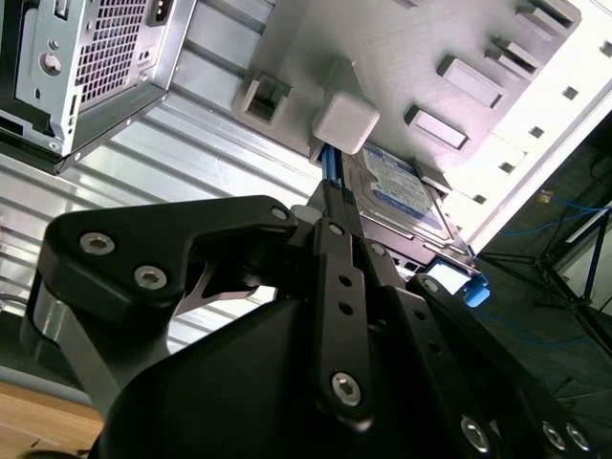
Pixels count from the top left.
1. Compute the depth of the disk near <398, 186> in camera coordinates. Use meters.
0.287 m.
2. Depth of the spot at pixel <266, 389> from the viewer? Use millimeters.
66 mm.
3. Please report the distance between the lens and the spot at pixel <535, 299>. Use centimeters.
148.3 cm.
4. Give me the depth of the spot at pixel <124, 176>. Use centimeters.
38.6 cm.
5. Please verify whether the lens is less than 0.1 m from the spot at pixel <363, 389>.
Yes.
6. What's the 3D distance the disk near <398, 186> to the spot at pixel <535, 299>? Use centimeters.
149.7 cm.
